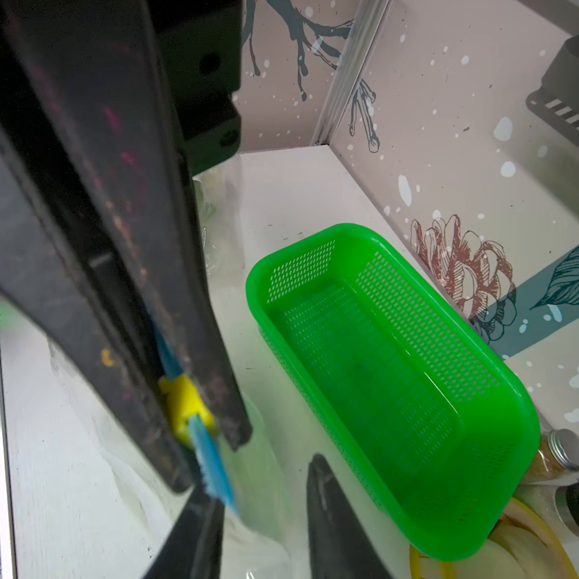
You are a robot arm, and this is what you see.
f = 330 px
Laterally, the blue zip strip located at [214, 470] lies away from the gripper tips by 10 mm left.
